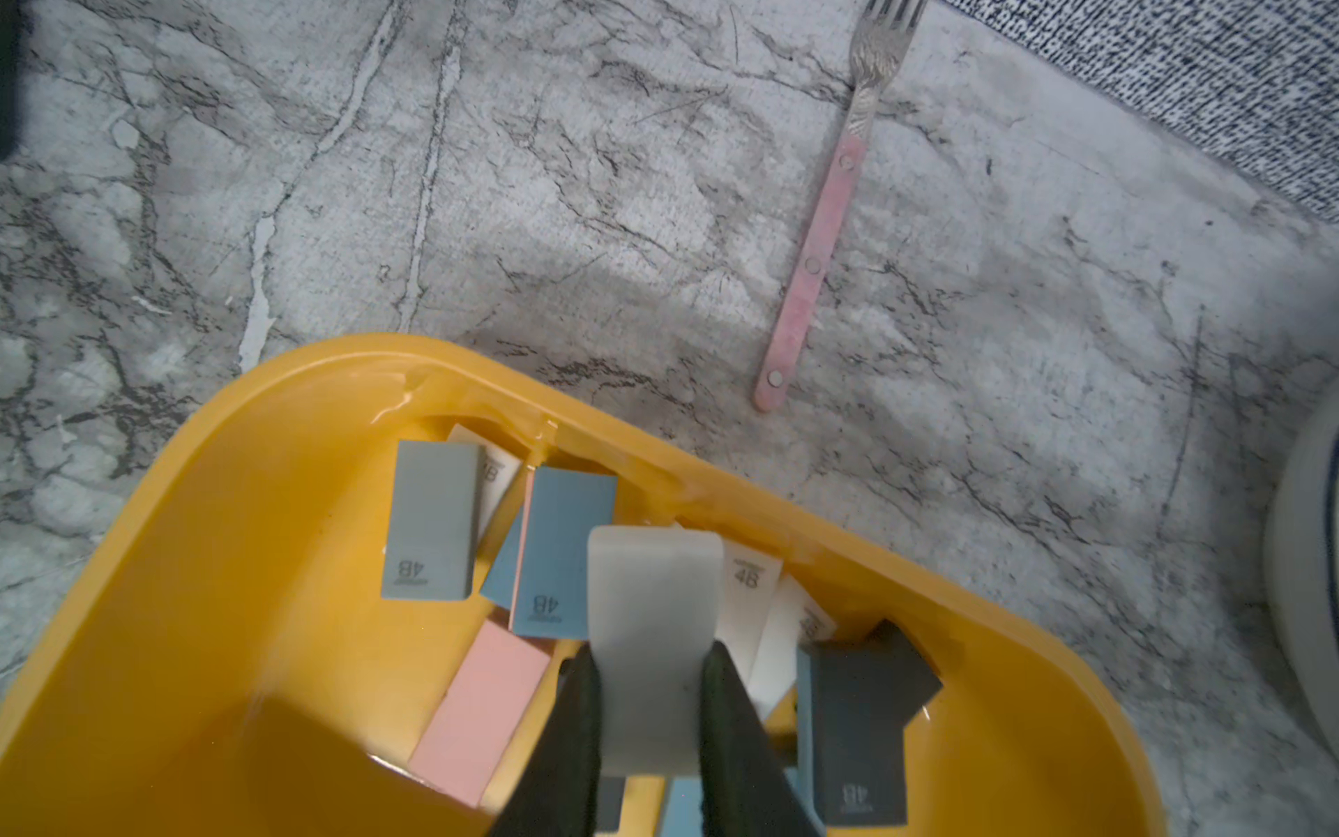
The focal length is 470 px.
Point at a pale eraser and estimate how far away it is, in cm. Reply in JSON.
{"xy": [476, 719], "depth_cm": 14.5}
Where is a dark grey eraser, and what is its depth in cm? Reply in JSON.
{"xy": [434, 501], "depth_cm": 14.4}
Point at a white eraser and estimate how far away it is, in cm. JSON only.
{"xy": [797, 620], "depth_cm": 15.6}
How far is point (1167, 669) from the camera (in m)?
0.18
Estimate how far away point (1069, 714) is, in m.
0.12
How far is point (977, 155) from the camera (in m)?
0.22
